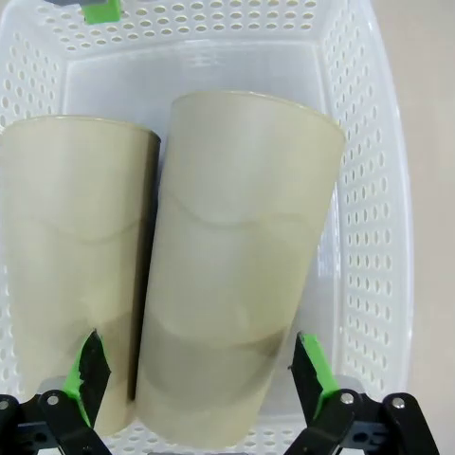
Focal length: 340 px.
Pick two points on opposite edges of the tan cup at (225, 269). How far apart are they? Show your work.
True span ≈ 6.6 cm
Endpoints: (152, 259), (304, 281)
Span in the image = sqrt((304 - 152)^2 + (281 - 259)^2) = 154 px
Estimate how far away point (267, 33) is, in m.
0.208
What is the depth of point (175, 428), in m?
0.151
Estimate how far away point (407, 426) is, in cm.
7.5
